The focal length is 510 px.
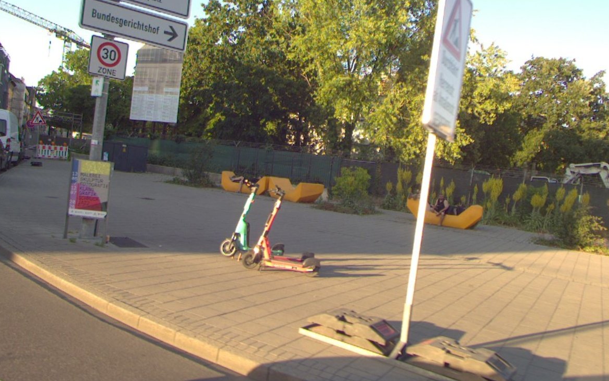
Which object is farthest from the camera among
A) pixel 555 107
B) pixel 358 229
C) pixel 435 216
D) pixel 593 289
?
pixel 555 107

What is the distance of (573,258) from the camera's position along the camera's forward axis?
600 inches

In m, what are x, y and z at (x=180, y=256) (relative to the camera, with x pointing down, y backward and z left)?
(0.97, -7.76, 1.90)

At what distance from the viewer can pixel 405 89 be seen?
39.5m

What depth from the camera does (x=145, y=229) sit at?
33.3 ft

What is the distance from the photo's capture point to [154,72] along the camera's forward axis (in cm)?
3924

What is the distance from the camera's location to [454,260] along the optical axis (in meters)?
11.9

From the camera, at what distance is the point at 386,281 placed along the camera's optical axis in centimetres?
805

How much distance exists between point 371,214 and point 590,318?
47.9 feet

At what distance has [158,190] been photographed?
21368mm

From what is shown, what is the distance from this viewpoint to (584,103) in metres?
78.7

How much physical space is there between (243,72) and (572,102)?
190ft

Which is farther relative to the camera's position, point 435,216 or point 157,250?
point 435,216

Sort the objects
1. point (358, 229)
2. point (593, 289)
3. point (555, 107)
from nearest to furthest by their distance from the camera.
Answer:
point (593, 289), point (358, 229), point (555, 107)

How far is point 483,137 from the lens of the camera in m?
56.5

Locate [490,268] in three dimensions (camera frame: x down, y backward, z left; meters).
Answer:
(1.63, -11.40, -4.05)

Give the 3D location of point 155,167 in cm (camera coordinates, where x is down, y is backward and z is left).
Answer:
(-149, -3385, 995)

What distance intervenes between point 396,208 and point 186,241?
697 inches

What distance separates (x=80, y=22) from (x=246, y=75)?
34292 mm

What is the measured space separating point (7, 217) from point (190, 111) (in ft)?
192

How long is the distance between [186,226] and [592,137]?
79.2m

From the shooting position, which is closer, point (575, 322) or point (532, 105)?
point (575, 322)

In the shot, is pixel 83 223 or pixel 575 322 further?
pixel 83 223
